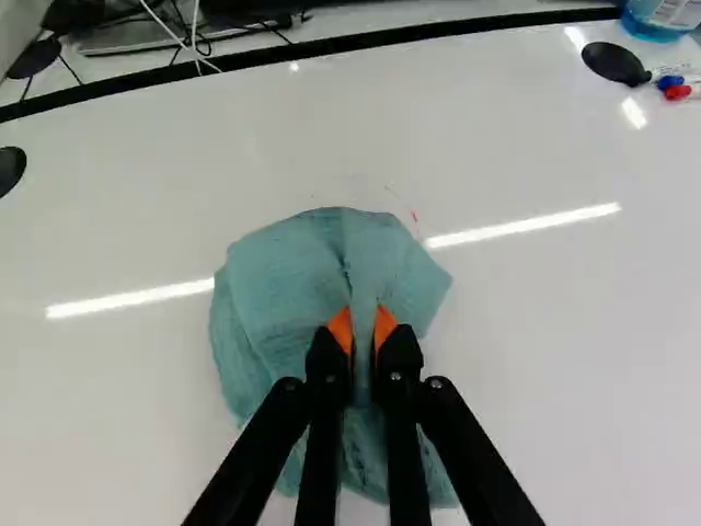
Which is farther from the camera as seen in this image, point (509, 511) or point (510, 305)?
point (510, 305)

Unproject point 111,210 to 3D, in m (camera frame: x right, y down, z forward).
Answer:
(-0.261, -0.065, 0.271)

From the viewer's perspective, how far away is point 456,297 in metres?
0.24

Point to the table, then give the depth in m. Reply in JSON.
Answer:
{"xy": [570, 330], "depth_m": 0.231}

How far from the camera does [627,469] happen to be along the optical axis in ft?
0.64

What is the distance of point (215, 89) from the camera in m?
0.33

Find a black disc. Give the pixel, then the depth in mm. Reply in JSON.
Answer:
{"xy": [613, 65], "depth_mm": 344}

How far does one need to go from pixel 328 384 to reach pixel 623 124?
1.496 feet

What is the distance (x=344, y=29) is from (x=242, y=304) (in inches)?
16.38

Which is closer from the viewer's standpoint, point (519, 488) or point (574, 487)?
point (519, 488)

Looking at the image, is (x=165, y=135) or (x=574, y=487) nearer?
(x=574, y=487)

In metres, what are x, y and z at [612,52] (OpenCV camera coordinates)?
(0.361, -0.315, 0.353)

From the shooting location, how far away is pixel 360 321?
5.66 inches

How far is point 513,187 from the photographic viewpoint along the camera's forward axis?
282 mm

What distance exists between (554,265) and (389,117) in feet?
0.81

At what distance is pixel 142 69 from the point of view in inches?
13.46

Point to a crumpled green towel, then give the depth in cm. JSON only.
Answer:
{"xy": [290, 279], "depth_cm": 17.8}

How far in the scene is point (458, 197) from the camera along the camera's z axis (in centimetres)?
27.9

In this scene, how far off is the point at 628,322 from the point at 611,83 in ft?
1.08

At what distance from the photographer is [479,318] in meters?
0.24
